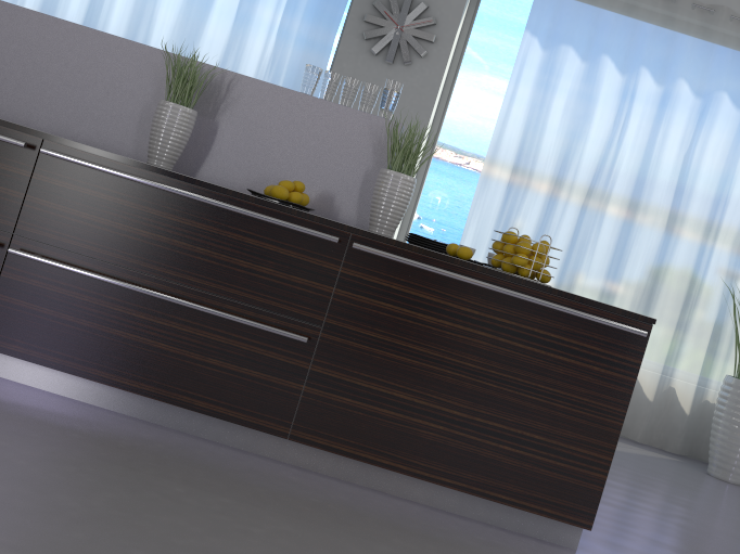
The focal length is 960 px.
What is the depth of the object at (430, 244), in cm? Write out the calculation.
Edge pixels: (407, 236), (447, 249)
Physical size ≈ 17.4 cm
Size in pixels = √((447 - 407)² + (249 - 236)²) = 42 px
Depth = focal length × physical size / size in pixels = 960 × 17.4 / 42 = 397.7 cm
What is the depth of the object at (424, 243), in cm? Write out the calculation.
Edge pixels: (406, 236), (446, 248)
Physical size ≈ 17.1 cm
Size in pixels = √((446 - 406)² + (248 - 236)²) = 42 px
Depth = focal length × physical size / size in pixels = 960 × 17.1 / 42 = 390.9 cm
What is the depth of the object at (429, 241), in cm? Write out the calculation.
Edge pixels: (406, 236), (445, 249)
Physical size ≈ 17.0 cm
Size in pixels = √((445 - 406)² + (249 - 236)²) = 41 px
Depth = focal length × physical size / size in pixels = 960 × 17.0 / 41 = 398.0 cm
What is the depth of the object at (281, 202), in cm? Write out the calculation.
Edge pixels: (247, 192), (313, 212)
Physical size ≈ 25.5 cm
Size in pixels = √((313 - 247)² + (212 - 192)²) = 69 px
Depth = focal length × physical size / size in pixels = 960 × 25.5 / 69 = 354.8 cm
